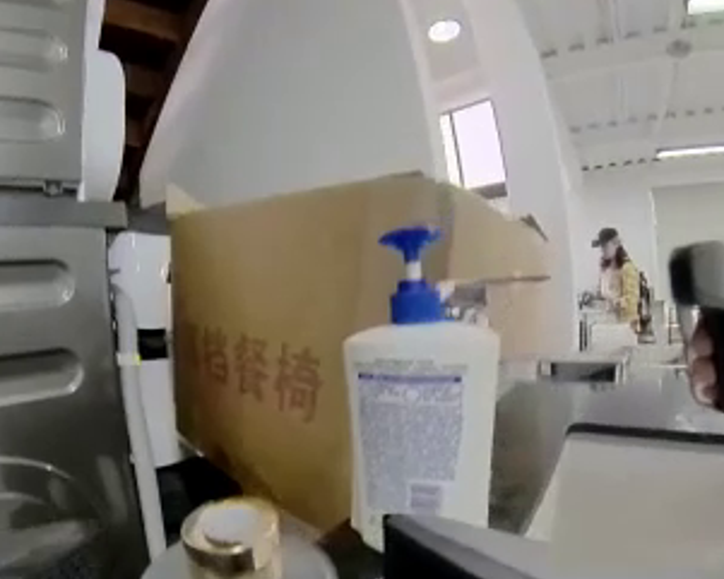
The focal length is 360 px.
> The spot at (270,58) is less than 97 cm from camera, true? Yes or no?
No
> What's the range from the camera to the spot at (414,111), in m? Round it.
0.99 m
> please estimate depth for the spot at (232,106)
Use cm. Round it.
141 cm
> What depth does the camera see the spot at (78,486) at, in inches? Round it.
11 in
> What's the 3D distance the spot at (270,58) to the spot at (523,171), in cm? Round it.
115 cm
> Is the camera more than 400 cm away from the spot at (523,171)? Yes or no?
No
